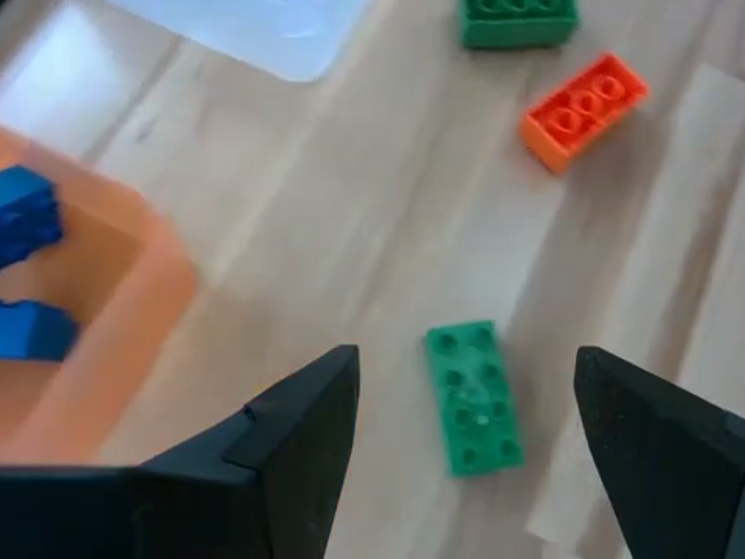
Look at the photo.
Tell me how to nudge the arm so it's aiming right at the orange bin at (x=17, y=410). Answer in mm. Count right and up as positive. [-193, -72]
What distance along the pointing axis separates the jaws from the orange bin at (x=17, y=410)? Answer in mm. 91
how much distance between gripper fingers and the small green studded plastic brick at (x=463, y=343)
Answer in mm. 113
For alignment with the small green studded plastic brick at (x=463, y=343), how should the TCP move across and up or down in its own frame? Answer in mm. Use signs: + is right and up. [4, -45]
